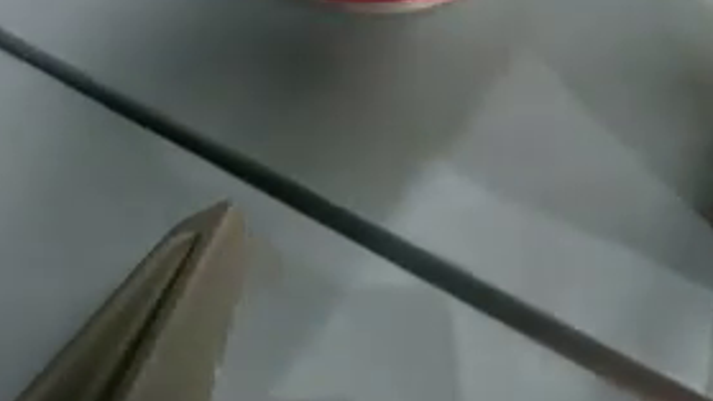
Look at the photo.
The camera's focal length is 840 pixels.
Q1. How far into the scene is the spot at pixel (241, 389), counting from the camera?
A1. It's roughly 16.8 centimeters from the lens.

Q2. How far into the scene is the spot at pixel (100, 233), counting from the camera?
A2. It's roughly 19.4 centimeters from the lens.

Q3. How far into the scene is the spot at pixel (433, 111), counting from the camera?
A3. It's roughly 19.7 centimeters from the lens.

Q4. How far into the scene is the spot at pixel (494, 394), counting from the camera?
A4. It's roughly 15.8 centimeters from the lens.

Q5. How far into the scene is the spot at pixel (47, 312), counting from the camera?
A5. It's roughly 18.6 centimeters from the lens.

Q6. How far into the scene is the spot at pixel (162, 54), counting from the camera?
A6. It's roughly 21.9 centimeters from the lens.

